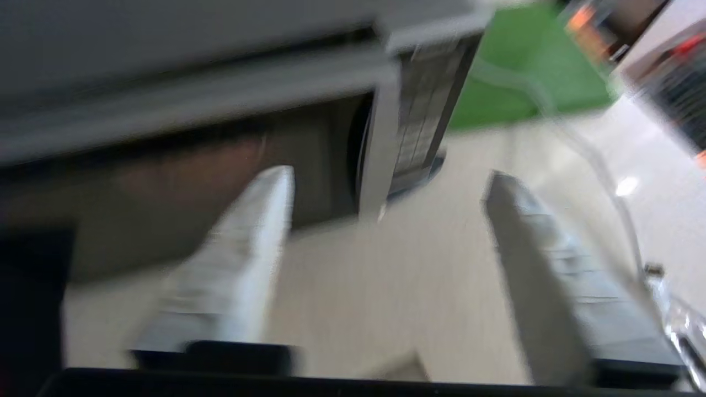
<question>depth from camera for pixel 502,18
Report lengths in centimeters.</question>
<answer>Roughly 70.9 cm from the viewpoint.</answer>
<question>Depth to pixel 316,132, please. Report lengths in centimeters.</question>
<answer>I'd say 32.6 cm.</answer>
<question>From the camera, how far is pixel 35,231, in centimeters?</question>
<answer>The depth is 31.6 cm.</answer>
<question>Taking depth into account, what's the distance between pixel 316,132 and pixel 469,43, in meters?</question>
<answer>They're about 0.158 m apart.</answer>
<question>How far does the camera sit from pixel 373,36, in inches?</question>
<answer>11.0 in from the camera.</answer>
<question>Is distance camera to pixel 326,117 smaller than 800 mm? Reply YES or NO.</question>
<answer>YES</answer>
